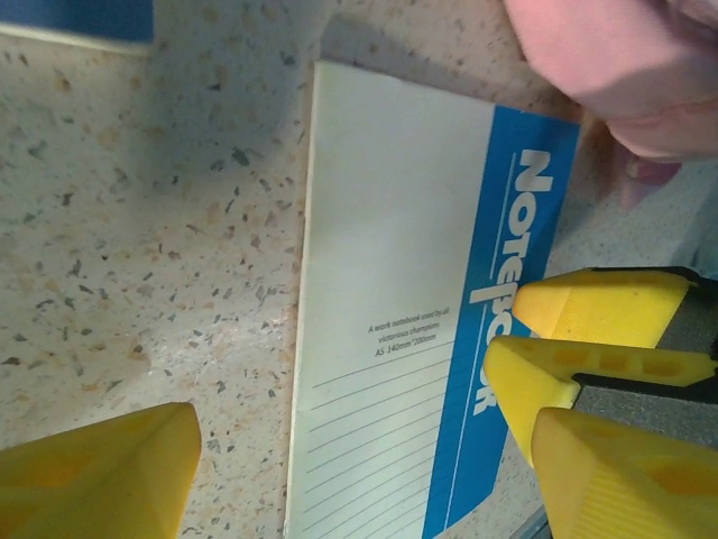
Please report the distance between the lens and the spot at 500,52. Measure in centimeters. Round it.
15

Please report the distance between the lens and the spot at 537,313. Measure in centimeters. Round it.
19

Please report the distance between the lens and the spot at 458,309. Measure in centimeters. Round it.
18

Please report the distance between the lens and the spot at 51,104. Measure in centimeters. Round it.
8

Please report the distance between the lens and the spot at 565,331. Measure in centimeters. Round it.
19

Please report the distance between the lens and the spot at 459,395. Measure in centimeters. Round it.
19

